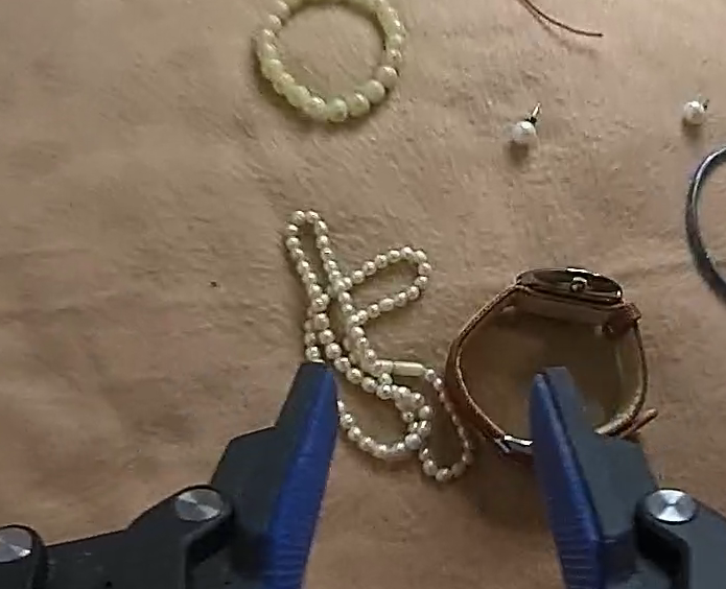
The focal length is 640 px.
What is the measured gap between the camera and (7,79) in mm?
218

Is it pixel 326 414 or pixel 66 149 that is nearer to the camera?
pixel 326 414

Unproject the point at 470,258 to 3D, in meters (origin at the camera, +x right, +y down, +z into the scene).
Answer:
(0.034, -0.011, 0.200)

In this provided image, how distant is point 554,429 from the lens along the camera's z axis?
0.10m

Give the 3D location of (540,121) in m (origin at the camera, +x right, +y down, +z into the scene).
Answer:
(0.062, -0.061, 0.215)

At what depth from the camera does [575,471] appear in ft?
0.29

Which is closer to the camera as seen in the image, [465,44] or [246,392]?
[246,392]

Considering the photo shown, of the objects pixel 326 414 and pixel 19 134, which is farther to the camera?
pixel 19 134

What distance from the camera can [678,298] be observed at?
0.640 ft

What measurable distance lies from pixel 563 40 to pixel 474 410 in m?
0.15

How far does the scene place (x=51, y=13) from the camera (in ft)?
0.75

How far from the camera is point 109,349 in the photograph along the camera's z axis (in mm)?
190

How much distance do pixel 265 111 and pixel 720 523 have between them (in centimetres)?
18.9

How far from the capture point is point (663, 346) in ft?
0.62

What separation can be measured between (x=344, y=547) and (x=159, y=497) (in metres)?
0.06

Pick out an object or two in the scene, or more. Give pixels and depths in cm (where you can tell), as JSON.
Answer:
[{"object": "brown-strap watch", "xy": [557, 354]}, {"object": "white pearl necklace", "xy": [363, 345]}, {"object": "tan cloth", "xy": [7, 147], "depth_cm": 20.9}, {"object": "cream bead bracelet", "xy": [331, 49]}]

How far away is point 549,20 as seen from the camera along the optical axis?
22.6 cm

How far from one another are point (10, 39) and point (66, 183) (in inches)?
3.21
